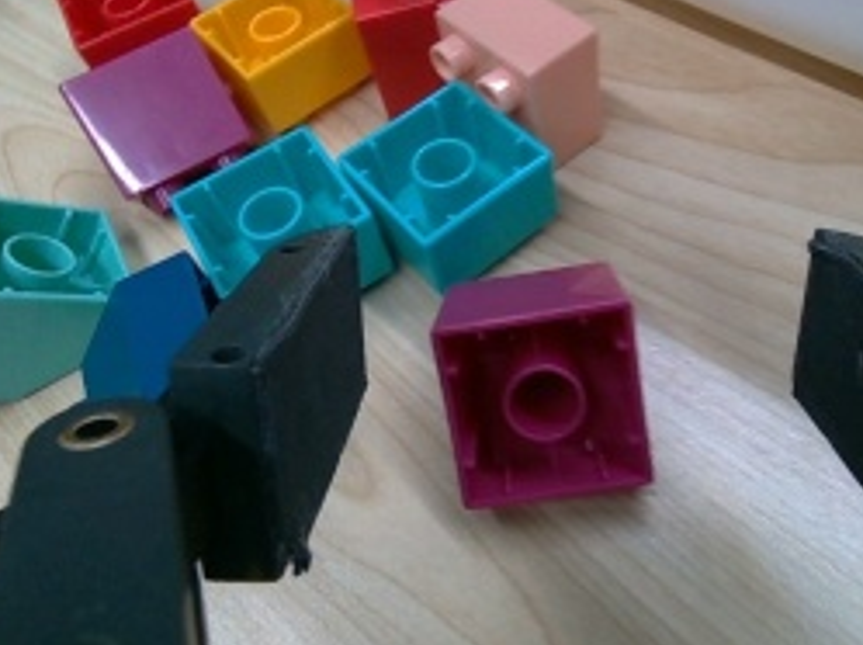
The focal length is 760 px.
**Question:** Of the two sideways gaps around the teal block at (22, 265), is the gap to the left border the smaller one?
A: no B: yes
**Answer:** B

**Question:** Which edge of the image, right or left, should be trimmed inward to remove the teal block at (22, 265) while keeping the magenta block at (532, 331)?
A: left B: right
**Answer:** A

**Question:** If this image loads line by line from the top down, which of the pink block at (518, 46) or the teal block at (22, 265) appears on screen first?
A: the teal block B: the pink block
**Answer:** B

